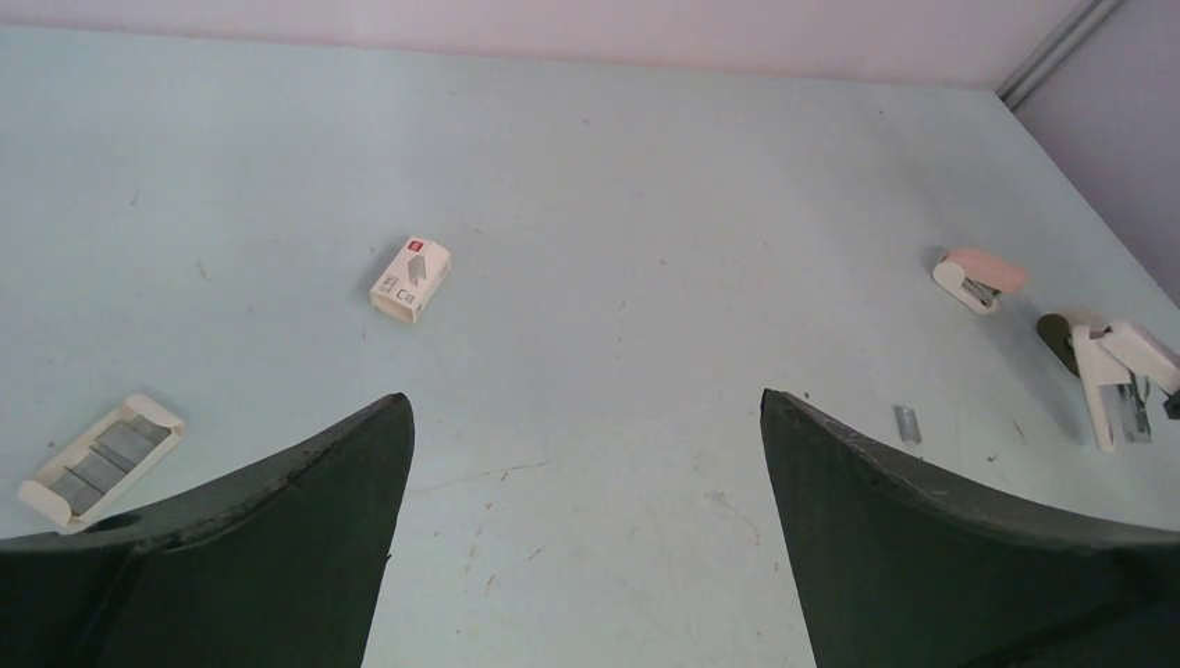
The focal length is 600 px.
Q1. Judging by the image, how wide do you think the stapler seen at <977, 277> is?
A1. around 0.057 metres

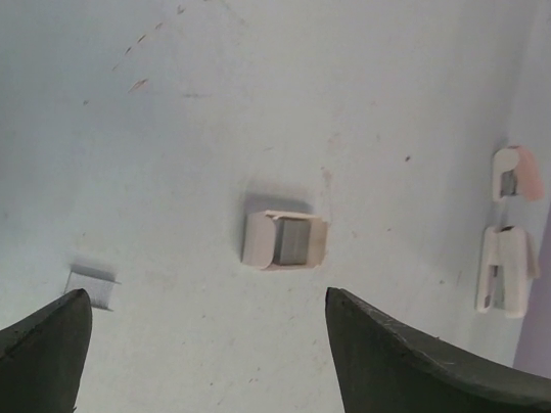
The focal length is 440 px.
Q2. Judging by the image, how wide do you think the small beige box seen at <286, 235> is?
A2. around 0.035 metres

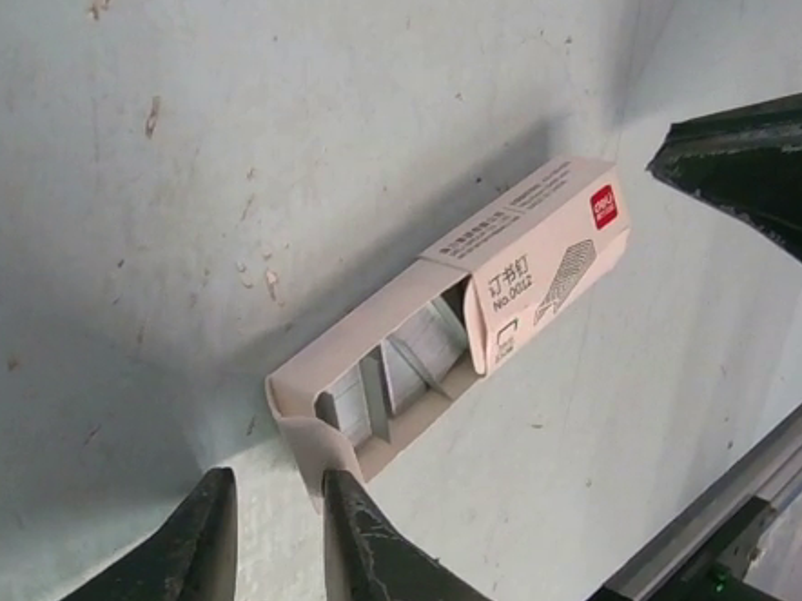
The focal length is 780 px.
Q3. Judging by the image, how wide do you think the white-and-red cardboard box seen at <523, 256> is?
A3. around 0.030 metres

